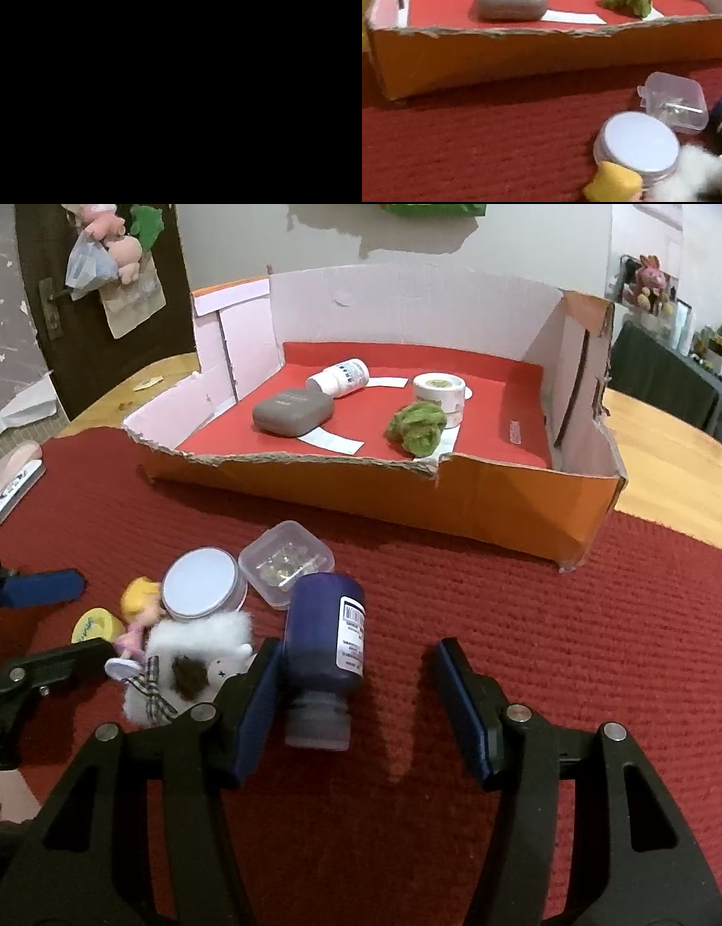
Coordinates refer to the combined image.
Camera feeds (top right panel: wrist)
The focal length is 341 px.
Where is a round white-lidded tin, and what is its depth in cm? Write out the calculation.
Location: (640, 144)
Endpoints: (600, 128), (677, 165)
Size in the image = √((677 − 600)² + (165 − 128)²) = 85 px
Real size ≈ 3.9 cm
Distance from the camera = focal length × real size ÷ size in the image = 341 × 3.9 ÷ 85 = 15.6 cm
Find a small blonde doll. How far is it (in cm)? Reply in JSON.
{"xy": [626, 197], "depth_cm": 12.9}
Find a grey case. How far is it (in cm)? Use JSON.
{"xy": [512, 0], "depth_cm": 20.8}
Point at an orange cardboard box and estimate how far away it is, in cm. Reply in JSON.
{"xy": [557, 58], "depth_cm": 17.0}
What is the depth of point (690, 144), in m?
0.168
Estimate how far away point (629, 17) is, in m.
0.241
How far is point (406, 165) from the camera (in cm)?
14.4
